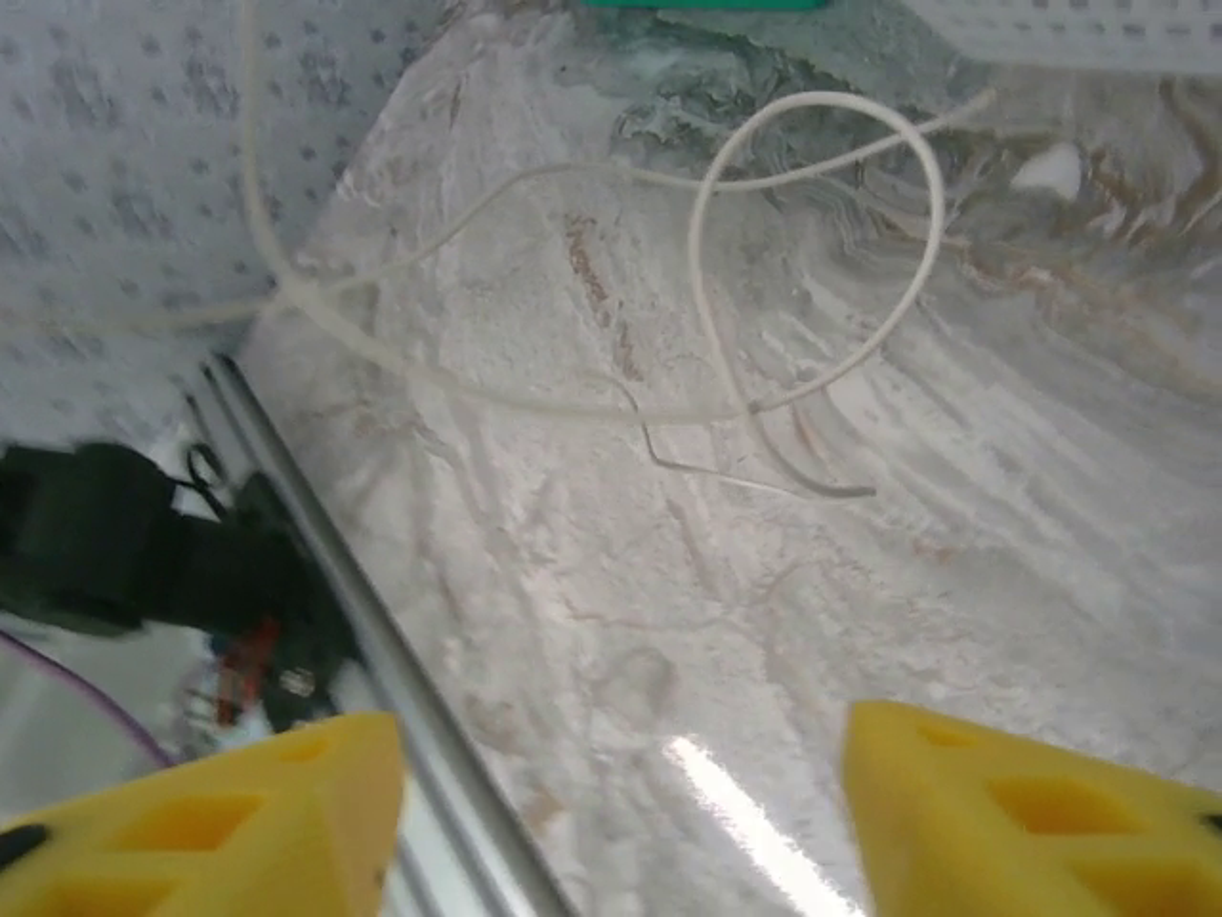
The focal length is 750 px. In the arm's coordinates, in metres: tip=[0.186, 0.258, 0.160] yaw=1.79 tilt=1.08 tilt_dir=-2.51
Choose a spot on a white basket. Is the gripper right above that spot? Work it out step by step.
White basket: at (1165, 37)
Going straight down, the gripper lands at: (957, 794)
Error right in the image ≈ 0.103 m
Error up in the image ≈ 0.174 m
Image right, in the arm's axes = (cos(yaw), sin(yaw)) = (cos(1.79), sin(1.79)) = (-0.217, 0.976)
Image up, in the arm's axes = (-sin(yaw), cos(yaw)) = (-0.976, -0.217)
Move = error right × image right + error up × image up = 0.103 × (-0.217, 0.976) + 0.174 × (-0.976, -0.217) = (-0.192, 0.063) m
Goal = tip + move = (0.186, 0.258) + (-0.192, 0.063) = (-0.006, 0.321) m
Length of the move = √((-0.192)² + 0.063²) = 0.202 m
Lined up (within 0.02 m)? 0.202 ≥ 0.02, so no
